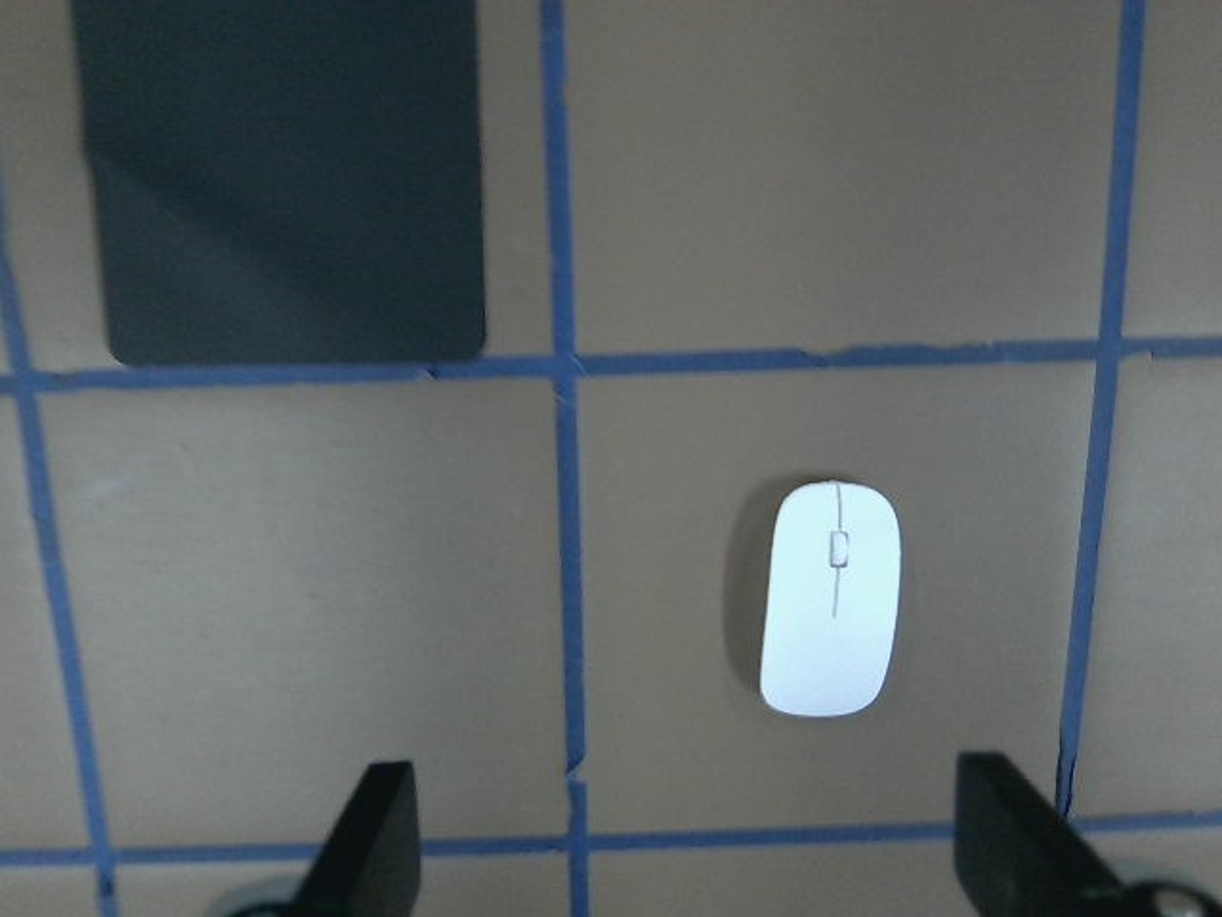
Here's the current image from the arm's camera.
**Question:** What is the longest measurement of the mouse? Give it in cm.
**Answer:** 11.4 centimetres

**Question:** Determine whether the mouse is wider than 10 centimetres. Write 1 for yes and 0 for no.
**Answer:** 0

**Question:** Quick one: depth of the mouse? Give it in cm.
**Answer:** 39.3 centimetres

